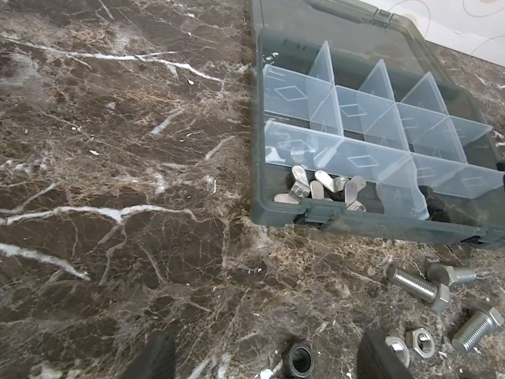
<question>If one arm comes in from the left edge of the photo and another from the right, which arm is farther from the grey organiser box at [359, 106], right or left?</question>
<answer>left</answer>
<question>Because of the grey organiser box at [359, 106], which side of the frame is the risky lane, left or right?</question>
<answer>right</answer>
